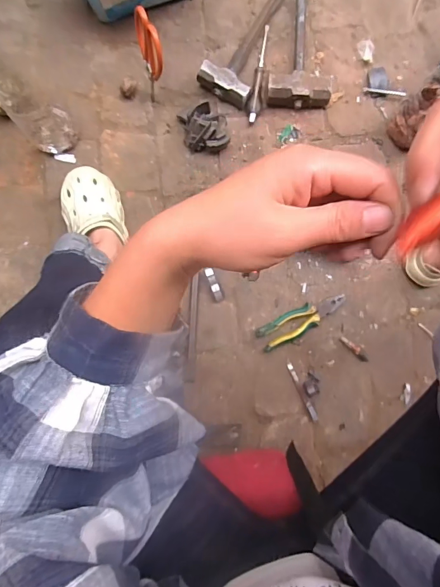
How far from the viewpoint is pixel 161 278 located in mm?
230

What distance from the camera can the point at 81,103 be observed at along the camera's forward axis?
2.636 feet

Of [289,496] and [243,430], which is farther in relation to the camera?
[243,430]

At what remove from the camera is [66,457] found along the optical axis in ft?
0.76

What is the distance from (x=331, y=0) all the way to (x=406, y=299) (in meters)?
0.63

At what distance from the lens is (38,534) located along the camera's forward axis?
235mm

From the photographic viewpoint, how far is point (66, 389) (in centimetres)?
24.1

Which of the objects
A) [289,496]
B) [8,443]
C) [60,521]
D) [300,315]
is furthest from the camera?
[300,315]

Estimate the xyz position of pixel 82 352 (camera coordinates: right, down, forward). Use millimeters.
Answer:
(-82, 35, 239)

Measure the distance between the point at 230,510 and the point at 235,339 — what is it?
0.38 meters

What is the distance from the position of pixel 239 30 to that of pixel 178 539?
0.89 meters

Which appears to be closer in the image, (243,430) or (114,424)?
(114,424)

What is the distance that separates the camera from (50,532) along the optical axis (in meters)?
0.24

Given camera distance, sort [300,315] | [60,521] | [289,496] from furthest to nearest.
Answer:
1. [300,315]
2. [289,496]
3. [60,521]

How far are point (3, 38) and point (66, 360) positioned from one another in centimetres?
83.5

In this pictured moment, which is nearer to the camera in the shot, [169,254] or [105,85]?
[169,254]

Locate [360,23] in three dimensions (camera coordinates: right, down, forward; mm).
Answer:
(288, -552, 787)

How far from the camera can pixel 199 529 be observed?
41.3cm

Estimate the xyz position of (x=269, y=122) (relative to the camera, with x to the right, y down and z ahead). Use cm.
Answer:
(10.1, -34.9, 79.5)

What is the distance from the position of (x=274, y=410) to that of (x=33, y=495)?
590 mm

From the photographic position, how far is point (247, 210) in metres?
0.20

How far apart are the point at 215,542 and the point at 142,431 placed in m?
0.24

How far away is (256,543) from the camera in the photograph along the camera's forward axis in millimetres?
439
